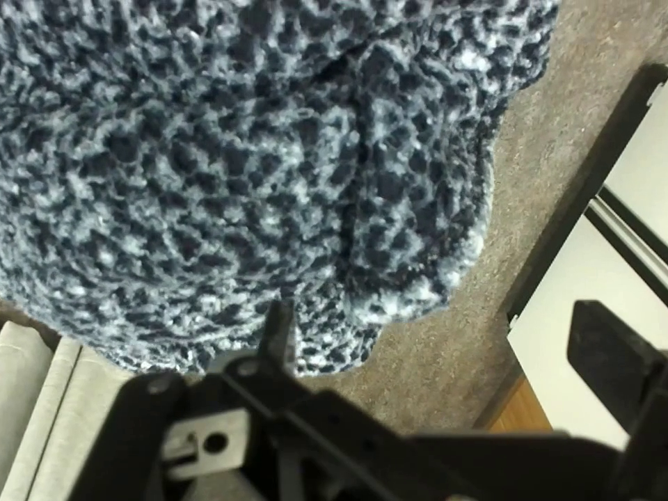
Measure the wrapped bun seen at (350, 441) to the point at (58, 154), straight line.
This image doesn't seem to have a wrapped bun in it.
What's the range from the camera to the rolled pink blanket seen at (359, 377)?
The camera can't see the rolled pink blanket from here.
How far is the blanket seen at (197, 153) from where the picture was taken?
17.8 cm
